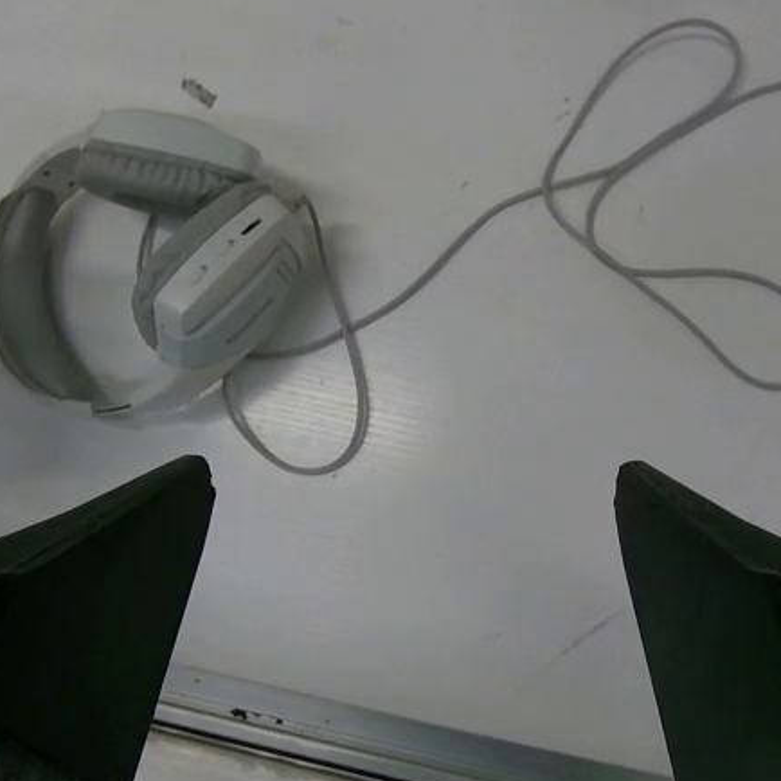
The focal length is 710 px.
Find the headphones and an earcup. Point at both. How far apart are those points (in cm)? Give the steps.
Headphones: pixel (211, 290), depth ≈ 38.5 cm
Earcup: pixel (211, 218), depth ≈ 39.5 cm
Gap in the image plane ≈ 4.2 cm
Depth gap = 39.5 − 38.5 = 1.0 cm
Distance = √(gap in the image plane² + depth gap²) = √(4.2² + 1.0²) = 4.3 cm
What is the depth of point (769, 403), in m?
0.436
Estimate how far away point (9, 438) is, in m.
0.483
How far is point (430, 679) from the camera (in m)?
0.435
